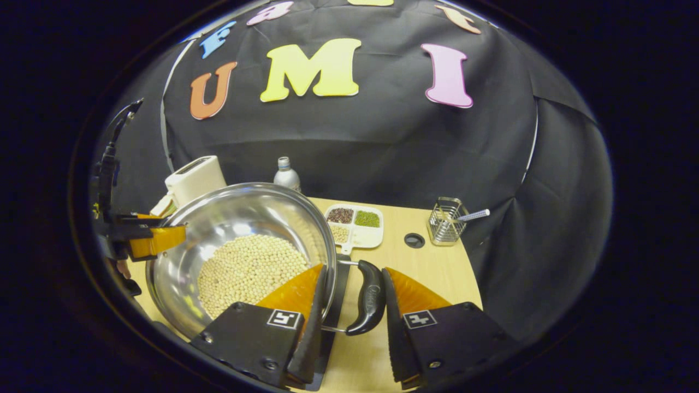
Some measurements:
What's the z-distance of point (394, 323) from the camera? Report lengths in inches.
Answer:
About 2.5 in.
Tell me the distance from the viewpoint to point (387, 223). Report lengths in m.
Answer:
Point (387, 223) sits about 0.468 m away.
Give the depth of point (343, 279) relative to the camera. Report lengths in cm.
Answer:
28.4 cm.
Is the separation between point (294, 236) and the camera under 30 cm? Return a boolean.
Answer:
True
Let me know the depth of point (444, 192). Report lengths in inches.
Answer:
It's 23.8 in away.
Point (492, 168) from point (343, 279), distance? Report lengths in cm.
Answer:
I get 66.3 cm.
